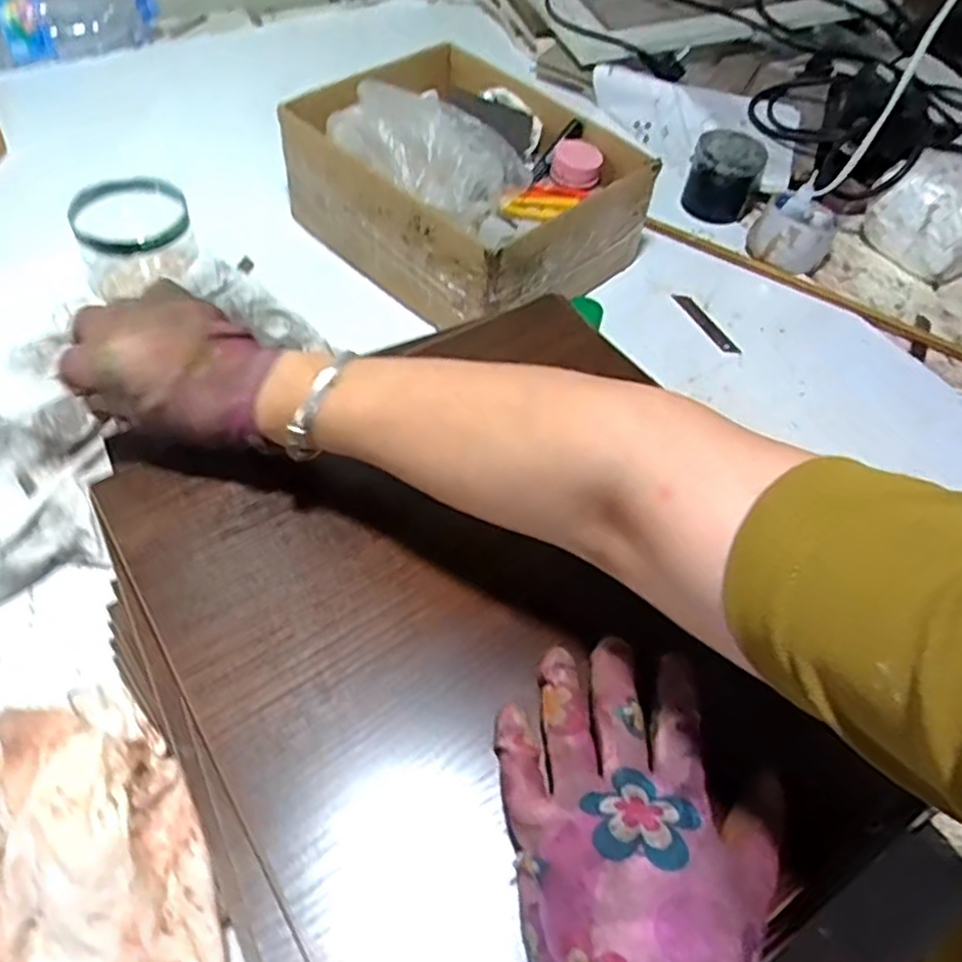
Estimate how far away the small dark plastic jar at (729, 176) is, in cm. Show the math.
Edge pixels: (739, 132), (708, 223)
Real span ≈ 11.7 cm
Span in pixels = sqrt((739 - 708)^2 + (223 - 132)^2) = 96 px
Focal length ≈ 730 px
Depth = focal length * real span / span in pixels = 730 * 11.7 / 96 = 89.0 cm
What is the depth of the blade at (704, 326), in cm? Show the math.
Edge pixels: (676, 294), (734, 354)
Real span ≈ 8.8 cm
Span in pixels = sqrt((734 - 676)^2 + (354 - 294)^2) = 83 px
Depth = focal length * real span / span in pixels = 730 * 8.8 / 83 = 77.4 cm
